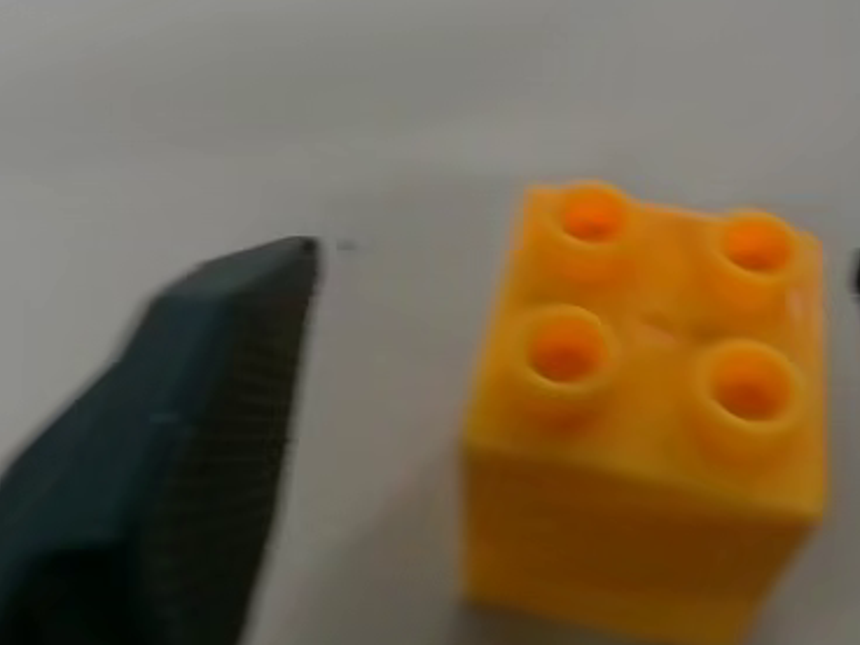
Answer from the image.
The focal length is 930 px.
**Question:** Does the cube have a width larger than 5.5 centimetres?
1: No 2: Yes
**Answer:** 1

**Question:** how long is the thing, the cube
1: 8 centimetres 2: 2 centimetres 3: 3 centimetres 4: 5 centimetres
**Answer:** 4

